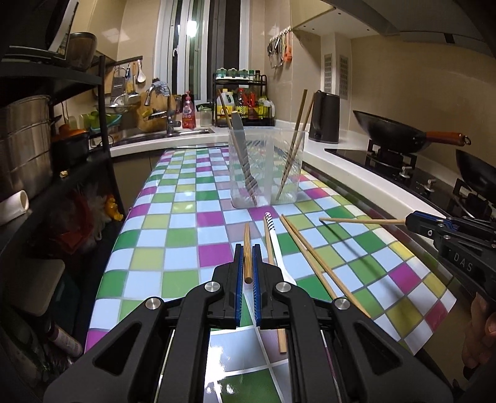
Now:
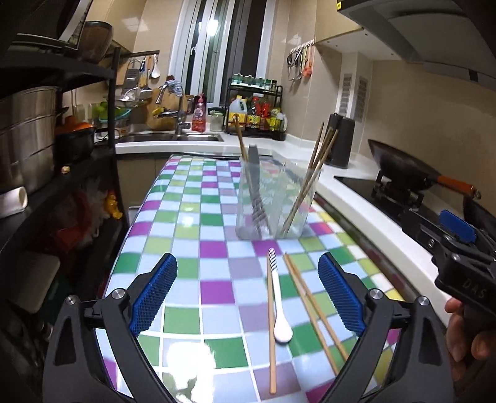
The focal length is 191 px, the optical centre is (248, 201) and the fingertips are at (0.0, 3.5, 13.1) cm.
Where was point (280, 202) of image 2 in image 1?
[272, 175]
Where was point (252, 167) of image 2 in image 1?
[237, 132]
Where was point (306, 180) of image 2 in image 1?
[292, 142]
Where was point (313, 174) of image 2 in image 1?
[298, 134]
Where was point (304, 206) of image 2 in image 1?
[296, 176]
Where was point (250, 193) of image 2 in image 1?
[239, 159]
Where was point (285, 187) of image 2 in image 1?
[276, 163]
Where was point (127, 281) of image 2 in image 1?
[128, 255]
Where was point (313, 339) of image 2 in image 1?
[320, 290]
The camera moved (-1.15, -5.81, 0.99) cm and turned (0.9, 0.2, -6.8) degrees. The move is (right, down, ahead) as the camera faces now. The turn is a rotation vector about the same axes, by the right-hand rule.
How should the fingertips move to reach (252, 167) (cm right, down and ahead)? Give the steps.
In image 1: (237, 132)
Lens distortion: too large to triangulate
Estimated depth ≈ 30.4 cm
Right of the camera ≈ 0.7 cm
Down from the camera ≈ -5.6 cm
From the fingertips = (right, down, depth) - fingertips = (0.7, -5.6, 30.4) - (0.0, 3.5, 13.1) = (0.7, -9.1, 17.3) cm
Between the fingers? no
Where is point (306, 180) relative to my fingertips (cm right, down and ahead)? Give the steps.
In image 1: (292, 142)
Lens distortion: too large to triangulate
Estimated depth ≈ 33.3 cm
Right of the camera ≈ 10.5 cm
Down from the camera ≈ -3.8 cm
From the fingertips = (right, down, depth) - fingertips = (10.5, -3.8, 33.3) - (0.0, 3.5, 13.1) = (10.5, -7.3, 20.2) cm
Between the fingers? no
